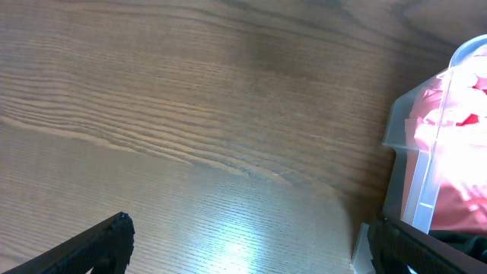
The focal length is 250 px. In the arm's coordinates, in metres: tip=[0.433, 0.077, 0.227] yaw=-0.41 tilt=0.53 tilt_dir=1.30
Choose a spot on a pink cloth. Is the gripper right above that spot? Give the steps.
Pink cloth: pixel (460, 136)
Where the gripper would land: (257, 174)
Gap right in the image ≈ 0.179 m
Gap up in the image ≈ 0.044 m
Image right, in the arm's axes = (cos(yaw), sin(yaw)) = (cos(-0.41), sin(-0.41)) = (0.917, -0.399)
Image up, in the arm's axes = (-sin(yaw), cos(yaw)) = (0.399, 0.917)
Move = gap right × image right + gap up × image up = 0.179 × (0.917, -0.399) + 0.044 × (0.399, 0.917) = (0.182, -0.031) m
New position = tip + move = (0.433, 0.077) + (0.182, -0.031) = (0.615, 0.046) m
Length of the move = √(0.182² + (-0.031)²) = 0.185 m
Lined up (within 0.02 m)? 0.185 ≥ 0.02, so no
